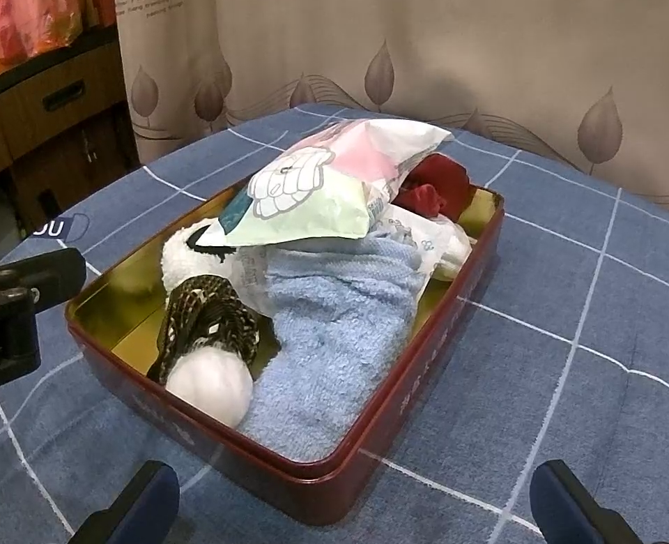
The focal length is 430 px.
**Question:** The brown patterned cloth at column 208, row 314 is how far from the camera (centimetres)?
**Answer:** Around 21.0 centimetres.

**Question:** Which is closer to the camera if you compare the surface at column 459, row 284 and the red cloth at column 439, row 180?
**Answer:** The surface at column 459, row 284.

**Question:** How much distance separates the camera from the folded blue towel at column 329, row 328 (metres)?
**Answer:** Around 0.181 metres.

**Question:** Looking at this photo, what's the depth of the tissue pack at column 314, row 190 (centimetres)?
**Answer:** Around 19.0 centimetres.

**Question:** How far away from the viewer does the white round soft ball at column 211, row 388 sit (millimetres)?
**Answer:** Around 163 millimetres.

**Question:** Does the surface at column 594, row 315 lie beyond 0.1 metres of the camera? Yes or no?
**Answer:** Yes.

